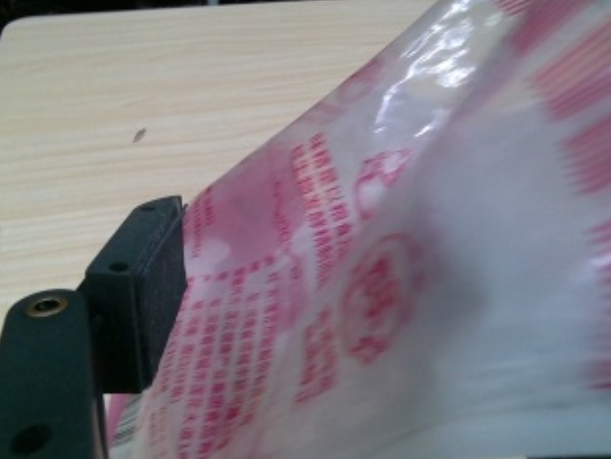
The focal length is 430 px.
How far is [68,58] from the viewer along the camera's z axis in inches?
13.04

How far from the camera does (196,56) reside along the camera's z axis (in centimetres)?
35.4

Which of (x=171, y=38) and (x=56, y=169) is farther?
(x=171, y=38)

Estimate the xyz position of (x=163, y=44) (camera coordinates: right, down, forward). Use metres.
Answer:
(-0.125, -0.162, 0.363)

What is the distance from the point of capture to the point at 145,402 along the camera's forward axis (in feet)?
0.526

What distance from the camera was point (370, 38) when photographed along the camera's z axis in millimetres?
411

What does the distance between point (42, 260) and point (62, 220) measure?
0.027m

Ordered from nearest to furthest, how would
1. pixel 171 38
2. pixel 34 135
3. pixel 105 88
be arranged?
pixel 34 135 < pixel 105 88 < pixel 171 38

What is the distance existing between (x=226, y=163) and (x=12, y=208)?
123 millimetres

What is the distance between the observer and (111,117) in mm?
282

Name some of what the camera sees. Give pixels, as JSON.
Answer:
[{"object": "bag", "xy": [441, 270]}]

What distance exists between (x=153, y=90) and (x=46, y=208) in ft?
0.440

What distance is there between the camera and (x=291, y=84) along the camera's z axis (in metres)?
0.337

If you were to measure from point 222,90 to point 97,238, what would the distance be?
0.531ft

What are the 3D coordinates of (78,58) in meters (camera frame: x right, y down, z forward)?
(-0.187, -0.141, 0.333)

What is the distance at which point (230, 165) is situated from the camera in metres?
0.262

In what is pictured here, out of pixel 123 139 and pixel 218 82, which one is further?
pixel 218 82

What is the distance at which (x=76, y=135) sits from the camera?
265 mm
